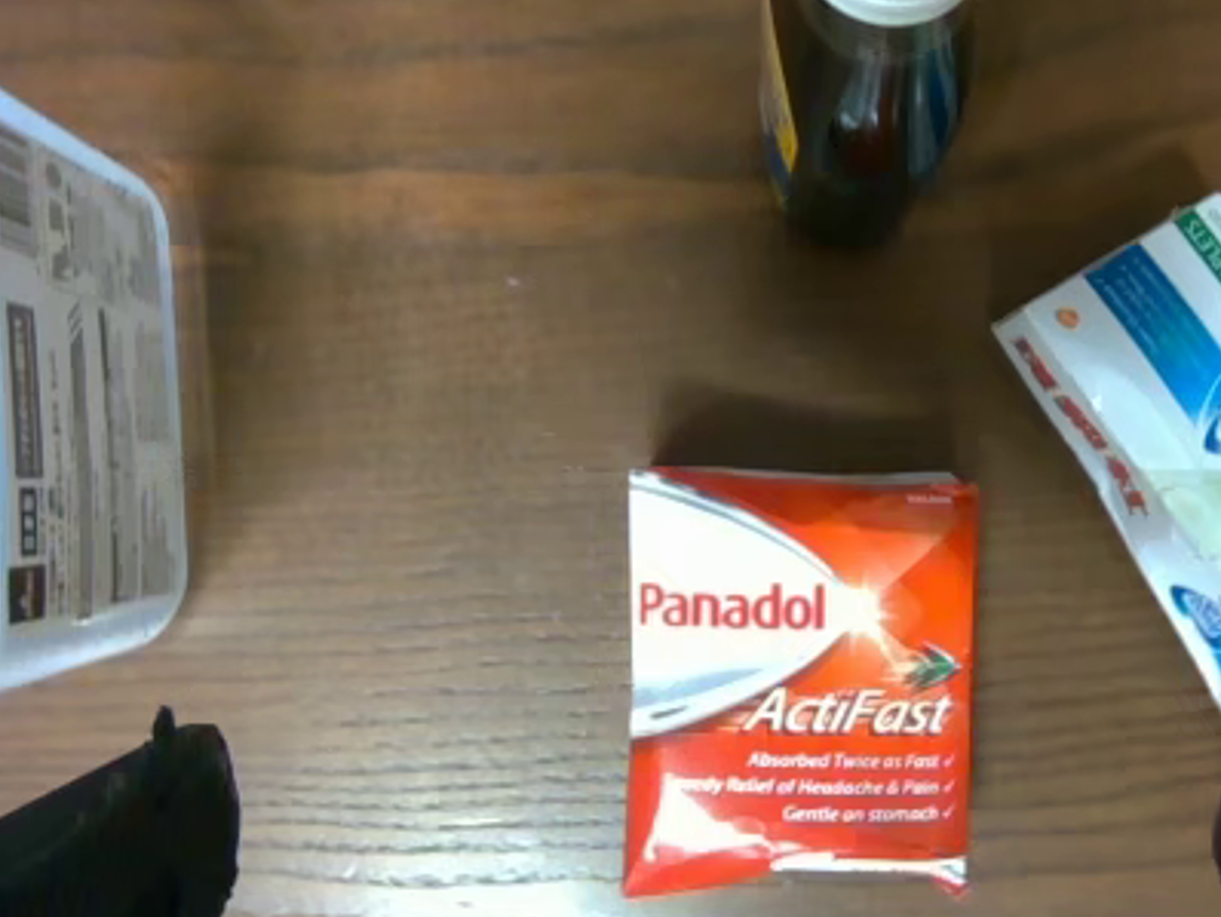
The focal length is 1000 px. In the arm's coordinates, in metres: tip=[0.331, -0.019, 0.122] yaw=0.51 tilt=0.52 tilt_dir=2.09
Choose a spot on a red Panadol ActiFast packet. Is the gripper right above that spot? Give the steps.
Red Panadol ActiFast packet: pixel (802, 682)
Going straight down, the gripper lands at: (729, 676)
Error right in the picture ≈ 0.014 m
Error up in the picture ≈ -0.001 m
Picture right, in the arm's axes = (cos(yaw), sin(yaw)) = (cos(0.51), sin(0.51)) = (0.873, 0.488)
Picture up, in the arm's axes = (-sin(yaw), cos(yaw)) = (-0.488, 0.873)
Move = error right × picture right + error up × picture up = 0.014 × (0.873, 0.488) + (-0.001) × (-0.488, 0.873) = (0.013, 0.006) m
New position = tip + move = (0.331, -0.019) + (0.013, 0.006) = (0.344, -0.013) m
Distance to move = √(0.013² + 0.006²) = 0.014 m
Lined up (within 0.02 m)? 0.014 < 0.02, so yes
